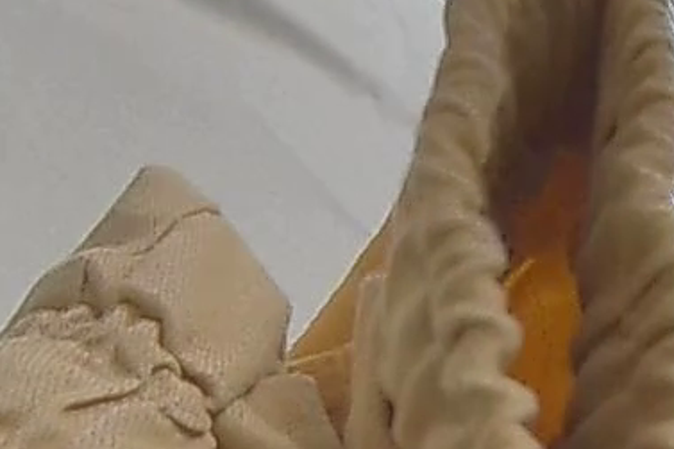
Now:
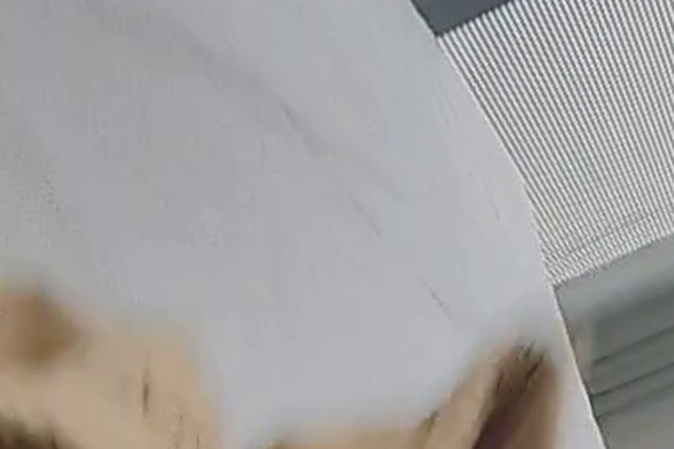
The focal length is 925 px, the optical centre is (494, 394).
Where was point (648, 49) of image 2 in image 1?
out of view
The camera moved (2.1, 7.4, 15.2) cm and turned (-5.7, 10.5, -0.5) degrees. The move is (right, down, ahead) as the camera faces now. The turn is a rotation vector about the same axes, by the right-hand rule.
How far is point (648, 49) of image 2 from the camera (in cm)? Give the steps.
In image 1: out of view, so can't triangulate
Estimated depth ≈ 146.8 cm
